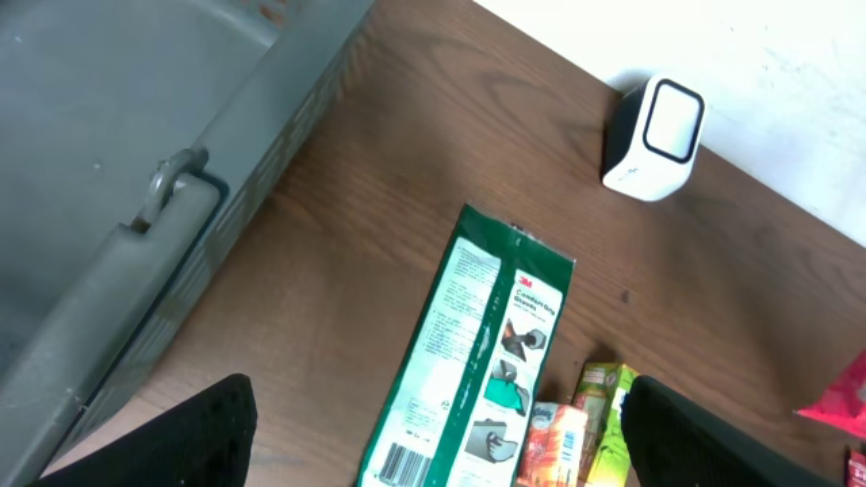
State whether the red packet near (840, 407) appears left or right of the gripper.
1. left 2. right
2. right
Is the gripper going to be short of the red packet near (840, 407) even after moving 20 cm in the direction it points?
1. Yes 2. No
2. No
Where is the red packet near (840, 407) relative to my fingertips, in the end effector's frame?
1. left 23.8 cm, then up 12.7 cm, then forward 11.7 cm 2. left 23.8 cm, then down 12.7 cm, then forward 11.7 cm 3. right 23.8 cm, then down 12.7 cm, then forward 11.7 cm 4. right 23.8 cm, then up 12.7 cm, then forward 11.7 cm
3. right 23.8 cm, then down 12.7 cm, then forward 11.7 cm
